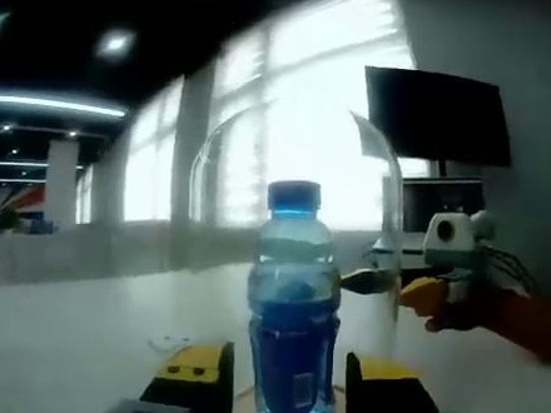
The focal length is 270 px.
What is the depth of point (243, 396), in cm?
23.8
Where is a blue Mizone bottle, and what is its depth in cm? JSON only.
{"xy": [292, 288], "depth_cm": 17.0}
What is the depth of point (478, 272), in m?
0.253
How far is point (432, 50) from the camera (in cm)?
112.2
